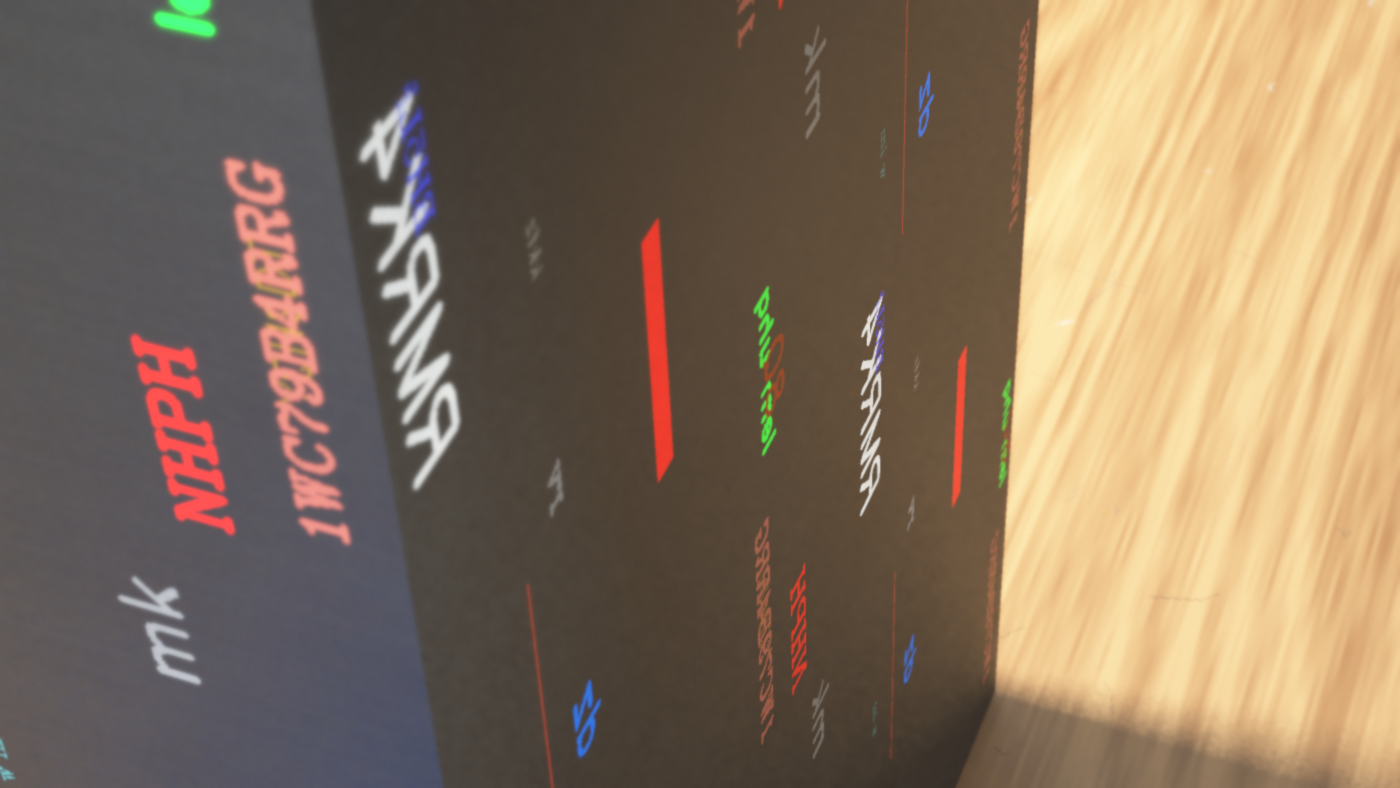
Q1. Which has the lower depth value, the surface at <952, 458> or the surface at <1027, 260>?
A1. The surface at <952, 458>.

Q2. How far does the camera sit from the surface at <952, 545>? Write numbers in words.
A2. Forty-one centimetres.

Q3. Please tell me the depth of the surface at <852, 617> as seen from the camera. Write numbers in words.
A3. Thirty-five centimetres.

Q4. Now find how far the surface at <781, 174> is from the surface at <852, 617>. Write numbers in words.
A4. Ten centimetres.

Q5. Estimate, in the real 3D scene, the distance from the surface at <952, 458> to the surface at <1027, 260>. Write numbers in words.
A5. Nineteen centimetres.

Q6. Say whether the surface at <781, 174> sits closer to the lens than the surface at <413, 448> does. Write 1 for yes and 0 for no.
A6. 0

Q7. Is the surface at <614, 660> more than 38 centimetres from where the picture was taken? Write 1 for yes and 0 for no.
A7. 0

